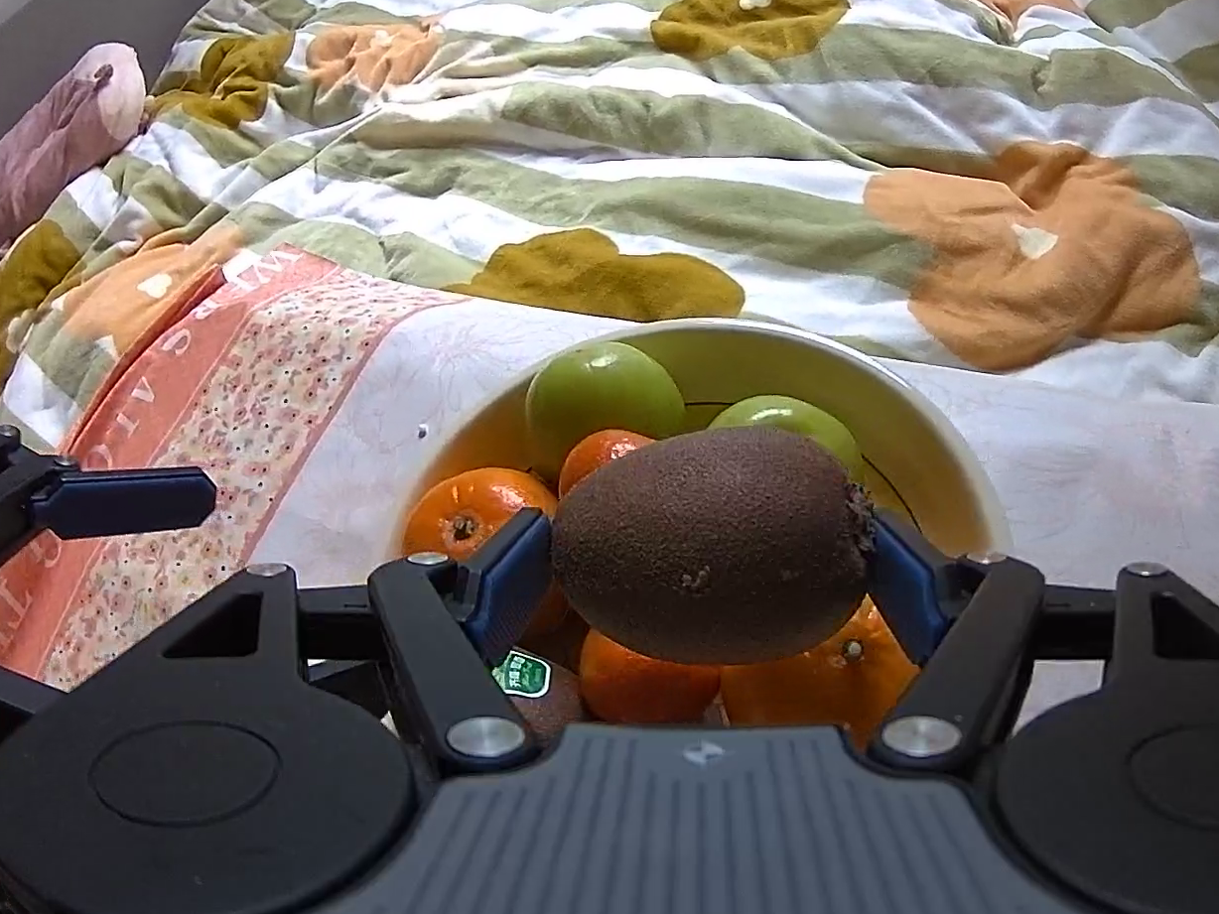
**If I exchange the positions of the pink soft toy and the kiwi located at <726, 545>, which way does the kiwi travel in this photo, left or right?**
Left

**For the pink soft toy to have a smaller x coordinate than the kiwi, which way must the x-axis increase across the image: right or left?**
Right

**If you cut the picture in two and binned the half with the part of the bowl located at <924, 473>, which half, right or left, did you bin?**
Right

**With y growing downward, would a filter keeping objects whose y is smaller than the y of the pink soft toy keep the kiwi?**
No

